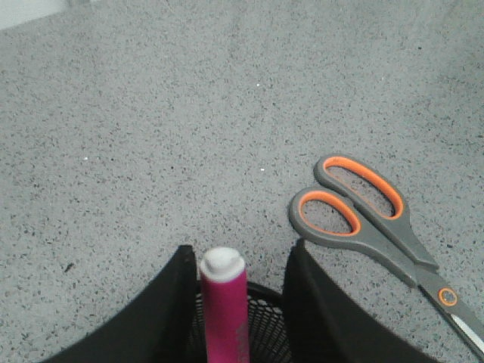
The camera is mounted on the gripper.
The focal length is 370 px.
claw tip to the pen distance - 1.8 cm
lateral correction for the scissors - right
fingertip-to-bin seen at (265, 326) lateral offset - right: 0.9 cm
